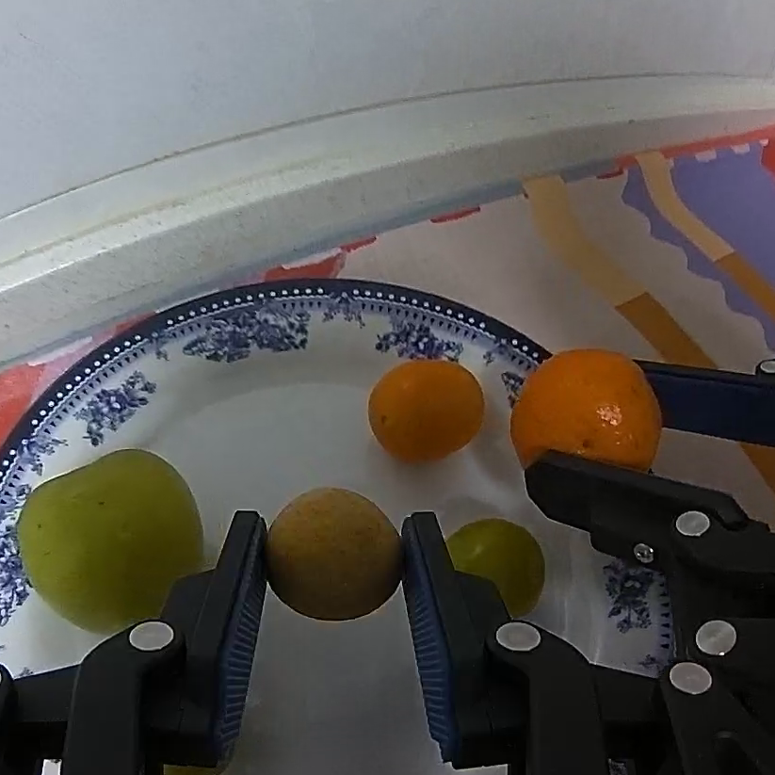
> What's the grasp width for the brown round fruit located at (331,547)? Measure in meters.
Around 0.026 metres, I'd say.
> is the small orange fruit located at (426,407) over 0.05 metres wide
True or false?
False.
> What's nearer the camera in this picture, the small orange fruit located at (426,407) or the brown round fruit located at (331,547)?
I'd say the brown round fruit.
